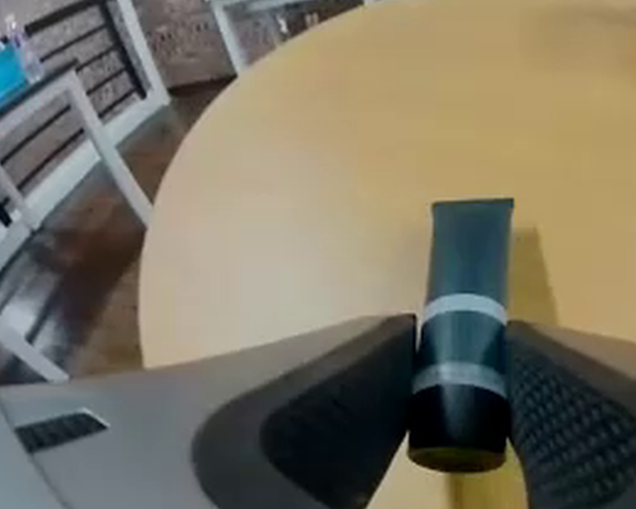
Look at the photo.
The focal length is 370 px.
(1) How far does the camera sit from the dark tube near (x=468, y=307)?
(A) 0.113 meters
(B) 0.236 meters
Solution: A
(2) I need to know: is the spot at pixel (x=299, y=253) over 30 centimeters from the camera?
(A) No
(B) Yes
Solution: A
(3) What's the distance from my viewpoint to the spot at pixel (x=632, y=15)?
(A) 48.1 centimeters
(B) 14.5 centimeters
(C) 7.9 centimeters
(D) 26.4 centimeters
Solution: D
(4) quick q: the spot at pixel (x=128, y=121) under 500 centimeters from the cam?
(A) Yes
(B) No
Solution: A
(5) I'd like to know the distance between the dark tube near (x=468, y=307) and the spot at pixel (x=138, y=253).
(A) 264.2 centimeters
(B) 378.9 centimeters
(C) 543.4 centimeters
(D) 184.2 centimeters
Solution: D
